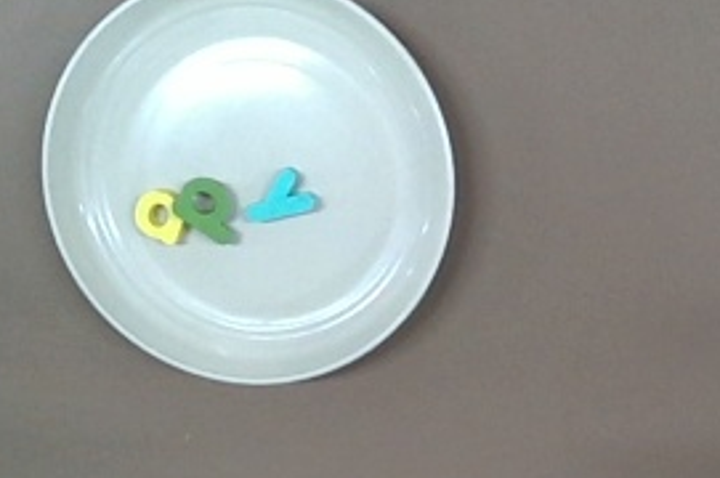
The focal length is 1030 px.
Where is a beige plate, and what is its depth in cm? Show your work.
Position in the image: (251, 83)
Edges: (43, 176), (455, 176)
Size in the image = 455 − 43 = 412 px
Actual size ≈ 20.0 cm
Depth = focal length × actual size ÷ size in the image = 1030 × 20.0 ÷ 412 = 50.0 cm
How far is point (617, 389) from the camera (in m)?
0.534
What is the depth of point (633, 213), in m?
0.513
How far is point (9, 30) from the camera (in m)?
0.503
